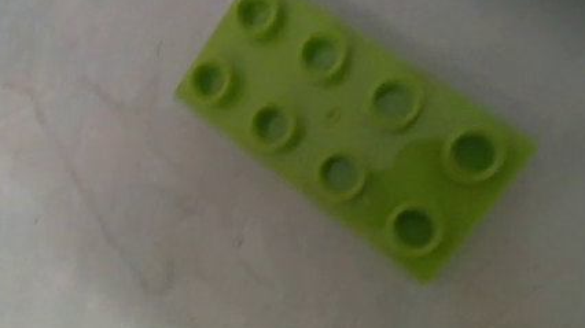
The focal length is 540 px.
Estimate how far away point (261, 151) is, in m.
0.106
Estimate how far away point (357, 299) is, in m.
0.109
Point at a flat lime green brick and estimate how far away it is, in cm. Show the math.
Location: (357, 122)
Edges: (213, 34), (483, 215)
Size in the image = √((483 − 213)² + (215 − 34)²) = 325 px
Actual size ≈ 6.1 cm
Distance = focal length × actual size / size in the image = 540 × 6.1 / 325 = 10.1 cm
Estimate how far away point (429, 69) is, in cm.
10.6
